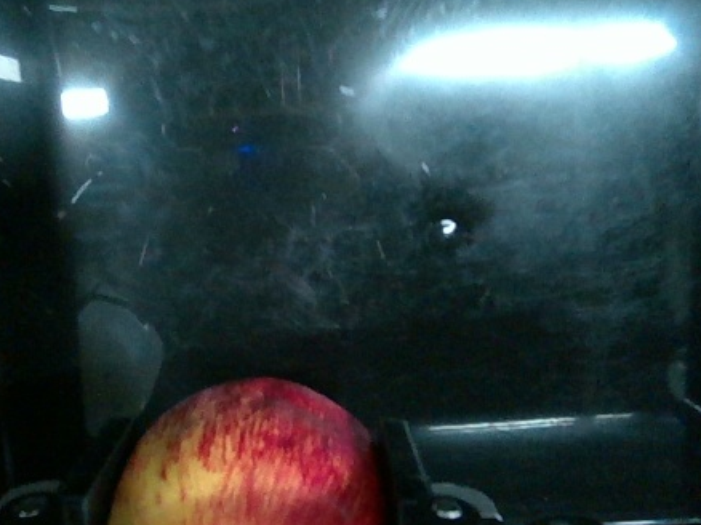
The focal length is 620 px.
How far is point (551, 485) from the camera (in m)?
0.213
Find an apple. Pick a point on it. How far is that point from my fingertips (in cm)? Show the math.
Where the fingertips would meet: at (255, 470), depth ≈ 16.4 cm
Apple: at (248, 509), depth ≈ 12.7 cm
Forward = object depth − fingertip depth = 12.7 − 16.4 = -3.7 cm
Right of the fingertips ≈ 0.1 cm
Down from the fingertips ≈ -0.6 cm
Distance = √(forward² + right² + down²) = √((-3.7)² + 0.1² + (-0.6)²) = 3.7 cm
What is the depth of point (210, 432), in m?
0.142
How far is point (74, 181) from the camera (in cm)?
19.2
